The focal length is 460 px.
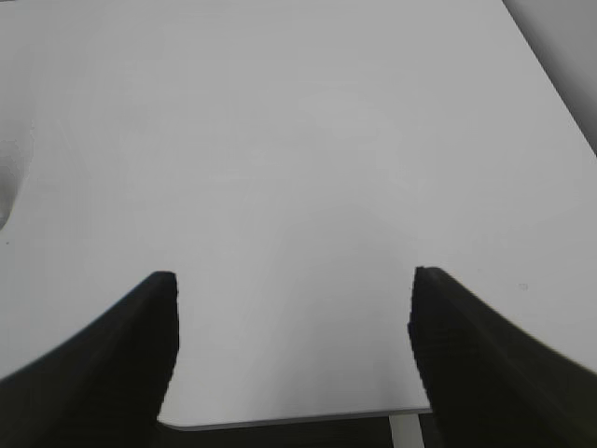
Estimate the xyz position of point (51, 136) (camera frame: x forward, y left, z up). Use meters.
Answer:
(0.477, 0.257, 0.073)

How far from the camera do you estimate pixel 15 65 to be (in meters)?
0.548

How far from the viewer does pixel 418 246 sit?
0.388 m

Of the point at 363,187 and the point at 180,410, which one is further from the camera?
the point at 363,187

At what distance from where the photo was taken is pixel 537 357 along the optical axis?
7.8 centimetres

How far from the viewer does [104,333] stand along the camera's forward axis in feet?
0.284

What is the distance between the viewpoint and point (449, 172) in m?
0.436

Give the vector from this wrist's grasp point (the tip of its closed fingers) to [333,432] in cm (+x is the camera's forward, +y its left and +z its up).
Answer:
(19.5, -2.4, -12.9)

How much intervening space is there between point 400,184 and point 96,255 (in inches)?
10.89

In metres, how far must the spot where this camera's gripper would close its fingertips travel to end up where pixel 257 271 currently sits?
0.261

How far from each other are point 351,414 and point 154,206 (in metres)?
0.245

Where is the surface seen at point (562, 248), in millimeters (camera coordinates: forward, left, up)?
(385, -218, -35)

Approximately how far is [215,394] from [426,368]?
24.7 centimetres

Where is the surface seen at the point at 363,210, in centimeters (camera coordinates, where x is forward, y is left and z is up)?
(41.2, -5.7, -0.3)

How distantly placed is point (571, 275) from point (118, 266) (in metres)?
0.369

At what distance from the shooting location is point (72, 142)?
1.546 feet

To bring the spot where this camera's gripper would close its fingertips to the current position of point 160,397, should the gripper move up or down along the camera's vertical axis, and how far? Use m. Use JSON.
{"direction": "down", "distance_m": 0.019}

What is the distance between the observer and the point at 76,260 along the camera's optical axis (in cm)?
38.8

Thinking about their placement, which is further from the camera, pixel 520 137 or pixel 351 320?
pixel 520 137

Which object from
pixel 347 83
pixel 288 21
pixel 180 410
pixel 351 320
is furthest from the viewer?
pixel 288 21

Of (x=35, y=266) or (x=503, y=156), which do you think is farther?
(x=503, y=156)

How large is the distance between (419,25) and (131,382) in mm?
580

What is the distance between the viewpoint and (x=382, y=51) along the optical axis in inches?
21.54

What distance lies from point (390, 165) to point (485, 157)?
93mm

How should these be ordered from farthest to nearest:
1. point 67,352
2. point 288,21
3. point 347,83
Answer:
point 288,21 → point 347,83 → point 67,352

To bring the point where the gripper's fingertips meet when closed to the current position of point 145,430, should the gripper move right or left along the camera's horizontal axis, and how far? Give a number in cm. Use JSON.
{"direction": "left", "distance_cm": 3.2}

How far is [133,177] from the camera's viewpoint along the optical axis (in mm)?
442
